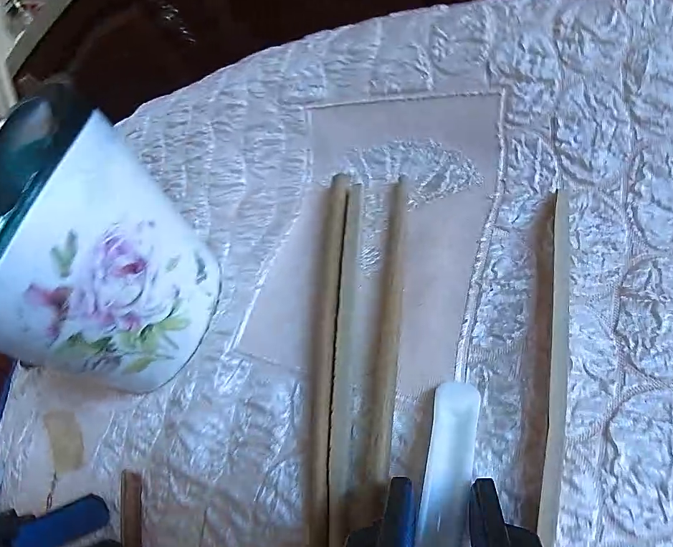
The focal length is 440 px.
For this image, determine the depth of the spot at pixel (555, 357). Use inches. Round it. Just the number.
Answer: 5
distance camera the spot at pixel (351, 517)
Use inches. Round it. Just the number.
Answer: 5
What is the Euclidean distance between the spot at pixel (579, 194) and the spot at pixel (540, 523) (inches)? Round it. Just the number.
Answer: 4
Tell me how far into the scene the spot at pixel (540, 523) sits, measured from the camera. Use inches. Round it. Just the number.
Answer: 4
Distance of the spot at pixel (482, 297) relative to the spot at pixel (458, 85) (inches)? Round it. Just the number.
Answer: 4
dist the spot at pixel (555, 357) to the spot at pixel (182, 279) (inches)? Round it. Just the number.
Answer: 5
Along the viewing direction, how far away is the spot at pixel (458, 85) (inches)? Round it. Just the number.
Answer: 7
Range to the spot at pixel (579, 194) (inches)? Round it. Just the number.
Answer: 6
